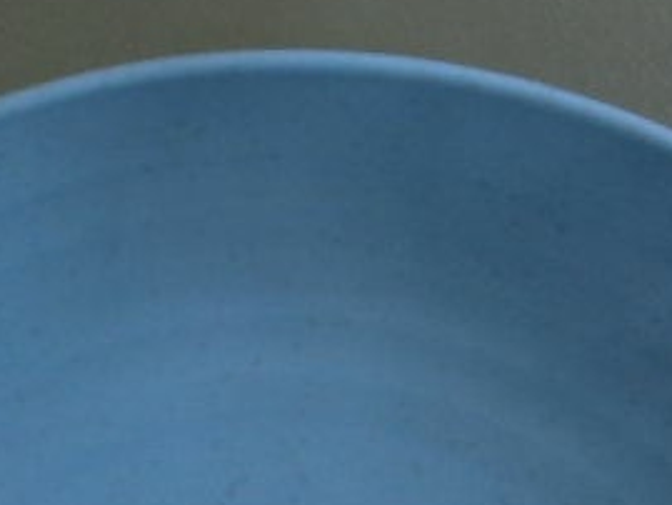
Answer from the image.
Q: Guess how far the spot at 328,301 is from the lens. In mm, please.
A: 168 millimeters
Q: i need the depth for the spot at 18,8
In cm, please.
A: 18.1 centimeters
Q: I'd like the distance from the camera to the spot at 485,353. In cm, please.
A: 16.7 centimeters
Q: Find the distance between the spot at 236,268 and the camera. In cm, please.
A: 16.6 centimeters
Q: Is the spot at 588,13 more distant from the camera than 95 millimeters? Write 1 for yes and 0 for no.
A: 1
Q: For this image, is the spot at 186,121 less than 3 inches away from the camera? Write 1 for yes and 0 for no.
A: 0
